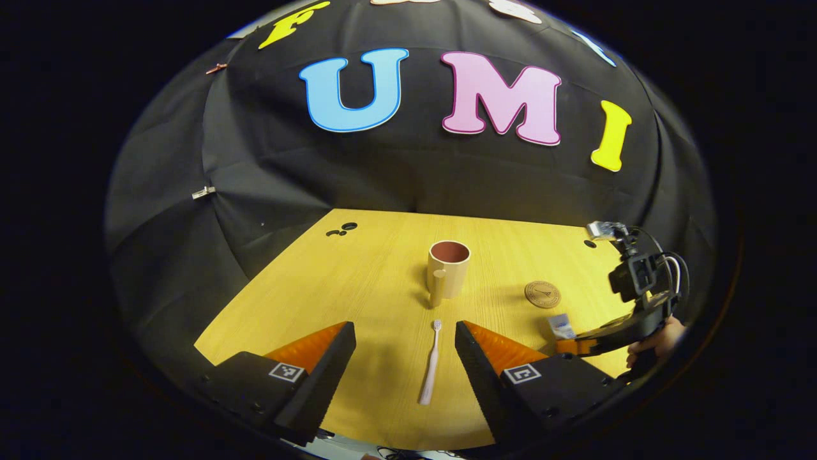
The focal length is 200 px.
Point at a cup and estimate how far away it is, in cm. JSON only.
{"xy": [449, 253], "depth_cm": 39.7}
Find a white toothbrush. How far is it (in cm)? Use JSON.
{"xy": [438, 321], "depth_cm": 31.9}
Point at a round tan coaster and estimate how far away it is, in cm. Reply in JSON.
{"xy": [543, 294], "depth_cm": 35.2}
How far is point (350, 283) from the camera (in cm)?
41.1
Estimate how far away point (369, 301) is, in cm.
36.8
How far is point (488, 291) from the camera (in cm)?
38.6
